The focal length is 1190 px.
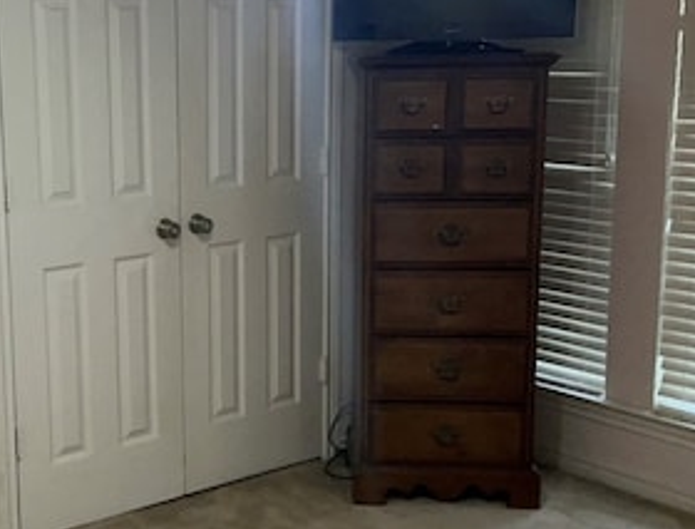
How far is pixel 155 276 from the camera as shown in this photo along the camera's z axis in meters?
3.46

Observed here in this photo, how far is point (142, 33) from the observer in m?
3.30

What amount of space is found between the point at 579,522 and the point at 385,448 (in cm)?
59

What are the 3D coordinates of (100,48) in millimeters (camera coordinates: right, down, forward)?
(-678, -595, 3213)

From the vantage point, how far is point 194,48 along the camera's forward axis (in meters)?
3.44

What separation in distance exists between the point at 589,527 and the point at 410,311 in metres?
0.79

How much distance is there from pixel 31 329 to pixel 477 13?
1.58m

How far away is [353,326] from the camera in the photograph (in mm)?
3977

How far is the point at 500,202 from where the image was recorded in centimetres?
351

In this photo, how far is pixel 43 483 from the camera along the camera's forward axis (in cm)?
328

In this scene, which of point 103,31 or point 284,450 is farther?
point 284,450

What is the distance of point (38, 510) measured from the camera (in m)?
3.28

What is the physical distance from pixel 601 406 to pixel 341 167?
1107 mm

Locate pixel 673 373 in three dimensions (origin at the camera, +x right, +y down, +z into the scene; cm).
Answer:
(96, 33, 370)

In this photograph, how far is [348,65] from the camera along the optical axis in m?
3.84

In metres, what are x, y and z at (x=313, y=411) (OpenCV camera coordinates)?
(-0.11, 0.49, 3.98)

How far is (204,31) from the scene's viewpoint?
11.3ft

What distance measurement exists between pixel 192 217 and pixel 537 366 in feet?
4.16

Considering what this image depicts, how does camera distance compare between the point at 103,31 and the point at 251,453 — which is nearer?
the point at 103,31

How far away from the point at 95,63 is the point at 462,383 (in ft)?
4.68
